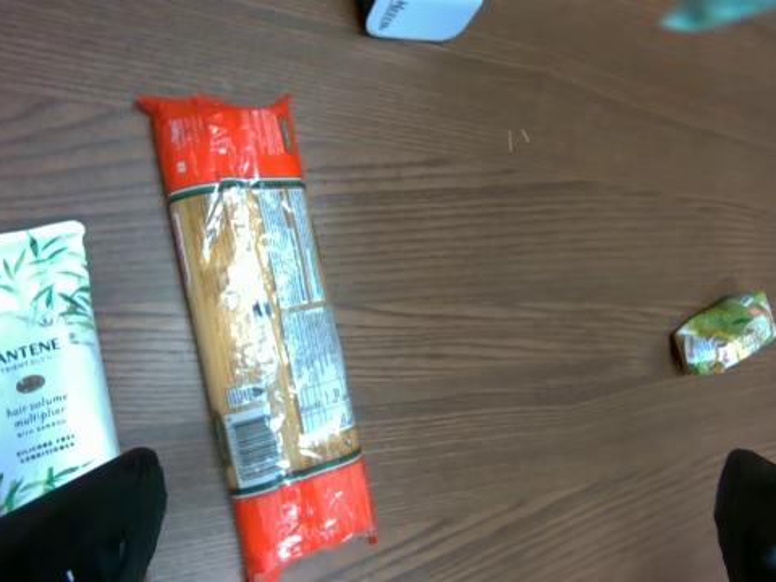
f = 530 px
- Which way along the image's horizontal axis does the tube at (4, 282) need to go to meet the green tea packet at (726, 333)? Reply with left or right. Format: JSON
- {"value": "right"}
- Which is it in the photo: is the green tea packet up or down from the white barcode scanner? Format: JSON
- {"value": "down"}
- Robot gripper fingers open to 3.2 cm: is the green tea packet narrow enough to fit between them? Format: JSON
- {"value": false}
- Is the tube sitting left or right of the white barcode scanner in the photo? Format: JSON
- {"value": "left"}
